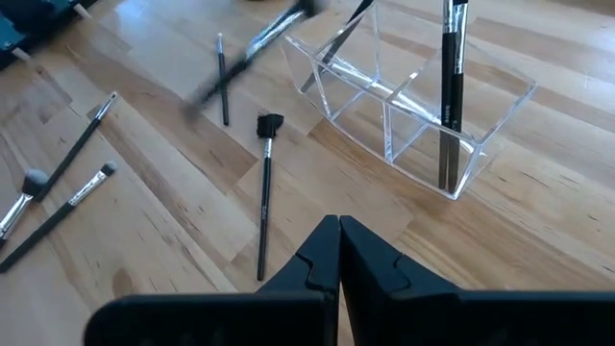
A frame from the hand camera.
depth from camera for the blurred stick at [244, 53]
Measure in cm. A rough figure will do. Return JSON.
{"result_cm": 36}
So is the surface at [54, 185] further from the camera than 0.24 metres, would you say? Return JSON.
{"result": true}
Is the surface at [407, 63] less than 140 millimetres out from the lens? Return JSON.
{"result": false}
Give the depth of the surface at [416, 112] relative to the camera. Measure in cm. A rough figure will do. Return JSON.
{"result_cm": 27}
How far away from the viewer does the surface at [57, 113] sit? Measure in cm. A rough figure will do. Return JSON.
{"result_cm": 38}
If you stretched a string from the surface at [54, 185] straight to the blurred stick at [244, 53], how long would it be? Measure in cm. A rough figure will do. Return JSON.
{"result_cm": 25}
